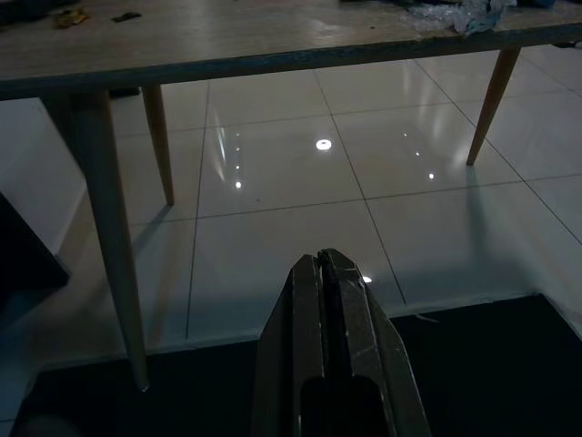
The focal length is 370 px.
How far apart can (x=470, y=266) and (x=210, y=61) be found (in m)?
0.925

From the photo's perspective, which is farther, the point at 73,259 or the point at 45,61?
the point at 73,259

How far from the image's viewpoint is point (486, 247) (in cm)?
106.5

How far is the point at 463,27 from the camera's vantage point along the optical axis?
0.344 meters

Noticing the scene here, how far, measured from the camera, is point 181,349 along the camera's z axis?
0.884 metres

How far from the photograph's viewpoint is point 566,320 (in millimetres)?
900

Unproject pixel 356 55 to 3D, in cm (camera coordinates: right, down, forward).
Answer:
(5.9, -15.5, 35.1)

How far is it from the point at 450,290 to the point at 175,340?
70.8cm

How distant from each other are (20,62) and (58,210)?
78.3cm

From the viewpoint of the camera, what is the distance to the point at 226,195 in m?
1.241

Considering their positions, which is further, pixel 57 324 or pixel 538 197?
pixel 538 197

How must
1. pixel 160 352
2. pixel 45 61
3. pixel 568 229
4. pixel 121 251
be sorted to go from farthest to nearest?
pixel 568 229, pixel 160 352, pixel 121 251, pixel 45 61

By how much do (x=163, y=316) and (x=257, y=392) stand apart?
0.959 m

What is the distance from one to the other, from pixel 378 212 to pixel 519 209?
438 mm

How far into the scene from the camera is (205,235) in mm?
1126

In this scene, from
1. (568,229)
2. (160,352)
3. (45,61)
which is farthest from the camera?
(568,229)

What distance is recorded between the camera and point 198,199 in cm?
123.1

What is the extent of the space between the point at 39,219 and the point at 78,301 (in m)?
0.235

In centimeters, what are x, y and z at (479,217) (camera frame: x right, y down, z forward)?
(57.3, -0.7, 114.6)

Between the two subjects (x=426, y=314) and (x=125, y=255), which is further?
(x=426, y=314)

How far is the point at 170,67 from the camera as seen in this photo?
34.0 centimetres

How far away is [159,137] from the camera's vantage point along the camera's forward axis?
97.3 centimetres

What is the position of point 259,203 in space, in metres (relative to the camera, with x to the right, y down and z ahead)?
(-0.113, -0.051, 1.211)
